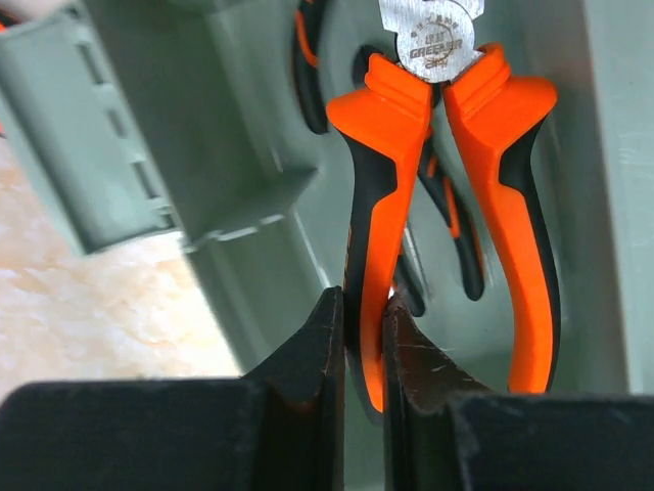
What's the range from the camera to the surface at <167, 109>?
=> 17.7 cm
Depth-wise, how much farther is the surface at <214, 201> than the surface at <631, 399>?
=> 16.2 cm
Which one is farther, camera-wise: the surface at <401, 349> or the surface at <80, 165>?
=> the surface at <80, 165>
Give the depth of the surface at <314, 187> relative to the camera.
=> 27.5 cm
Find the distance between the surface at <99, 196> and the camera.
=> 19.1 cm
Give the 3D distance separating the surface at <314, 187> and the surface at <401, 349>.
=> 19.3 cm
